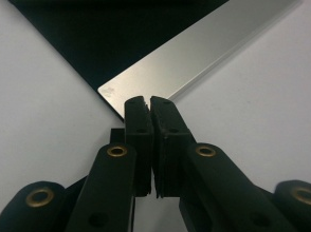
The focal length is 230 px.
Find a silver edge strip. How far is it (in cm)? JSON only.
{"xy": [194, 52], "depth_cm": 13.8}
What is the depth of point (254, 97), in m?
0.126
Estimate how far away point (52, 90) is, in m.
0.127
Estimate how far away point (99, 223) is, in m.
0.053
